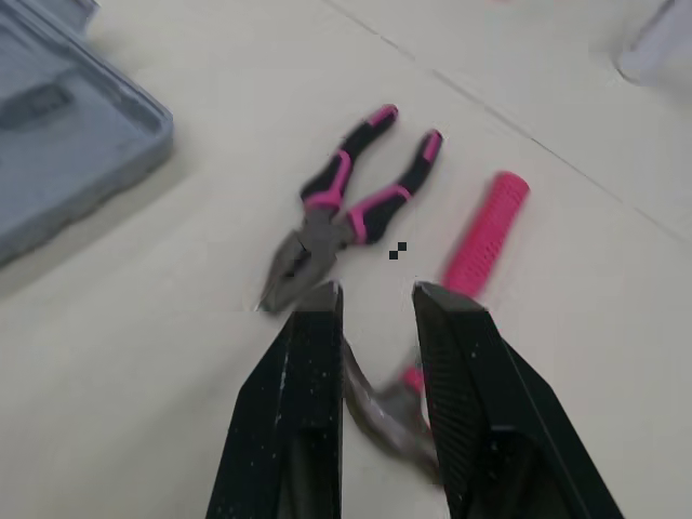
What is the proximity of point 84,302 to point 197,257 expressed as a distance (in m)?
0.048

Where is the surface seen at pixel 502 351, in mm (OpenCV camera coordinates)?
(25, 15, 69)

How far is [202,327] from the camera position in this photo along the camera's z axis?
0.180 m

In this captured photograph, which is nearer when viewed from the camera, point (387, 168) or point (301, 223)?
point (301, 223)

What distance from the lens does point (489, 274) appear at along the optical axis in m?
0.216

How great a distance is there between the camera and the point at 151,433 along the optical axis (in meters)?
0.156

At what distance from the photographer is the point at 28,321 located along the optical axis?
0.162m

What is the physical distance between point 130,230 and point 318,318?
14.9 centimetres

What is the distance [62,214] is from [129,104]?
0.237ft

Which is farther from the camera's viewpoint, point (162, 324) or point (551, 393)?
point (162, 324)

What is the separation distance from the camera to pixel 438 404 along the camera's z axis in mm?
81

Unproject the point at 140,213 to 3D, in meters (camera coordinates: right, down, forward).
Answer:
(-0.097, -0.023, 0.196)

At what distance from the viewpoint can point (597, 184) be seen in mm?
291

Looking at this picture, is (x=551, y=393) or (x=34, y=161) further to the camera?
(x=34, y=161)

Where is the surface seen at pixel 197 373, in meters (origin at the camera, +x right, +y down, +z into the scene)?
(-0.061, 0.045, 0.170)

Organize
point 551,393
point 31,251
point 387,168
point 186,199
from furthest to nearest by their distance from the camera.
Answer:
point 387,168
point 186,199
point 31,251
point 551,393

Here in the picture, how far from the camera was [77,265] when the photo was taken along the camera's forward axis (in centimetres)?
17.7

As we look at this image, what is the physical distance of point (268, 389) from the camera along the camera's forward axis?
0.213 ft

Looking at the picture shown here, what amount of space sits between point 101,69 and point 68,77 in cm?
1.7

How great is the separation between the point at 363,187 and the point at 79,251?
0.142m

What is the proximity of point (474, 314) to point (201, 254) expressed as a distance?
150 millimetres

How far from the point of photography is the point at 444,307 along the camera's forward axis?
3.12 inches

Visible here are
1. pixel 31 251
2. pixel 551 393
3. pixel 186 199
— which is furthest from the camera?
pixel 186 199
